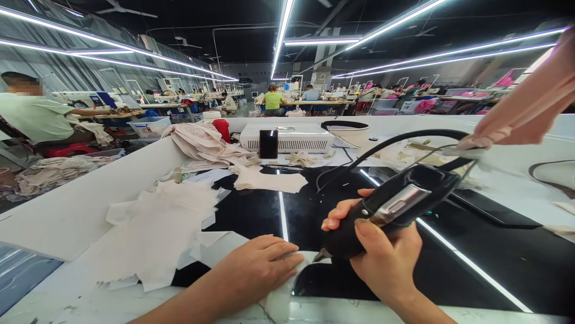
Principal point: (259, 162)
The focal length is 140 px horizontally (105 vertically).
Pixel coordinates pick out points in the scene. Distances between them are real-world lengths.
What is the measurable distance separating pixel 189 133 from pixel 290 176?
416 mm

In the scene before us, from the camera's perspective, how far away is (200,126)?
1.855 ft

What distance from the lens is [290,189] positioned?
391mm

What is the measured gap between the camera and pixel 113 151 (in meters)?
1.622

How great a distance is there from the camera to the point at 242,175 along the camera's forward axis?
436 millimetres

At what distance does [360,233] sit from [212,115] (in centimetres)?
79.9

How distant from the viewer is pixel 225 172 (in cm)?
47.5

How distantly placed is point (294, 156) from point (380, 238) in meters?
0.464

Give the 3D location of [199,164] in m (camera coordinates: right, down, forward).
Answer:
(-0.238, 0.013, 0.549)

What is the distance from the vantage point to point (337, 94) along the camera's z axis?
9.527 feet

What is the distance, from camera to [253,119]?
79.2 cm

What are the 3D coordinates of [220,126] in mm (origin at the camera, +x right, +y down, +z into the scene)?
(-182, -215, 648)

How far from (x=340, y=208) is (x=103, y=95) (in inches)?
117.36

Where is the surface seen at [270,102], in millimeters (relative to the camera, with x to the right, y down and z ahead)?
(198, -1501, 2649)

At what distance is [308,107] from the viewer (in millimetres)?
3209

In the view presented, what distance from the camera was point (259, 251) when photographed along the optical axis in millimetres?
204
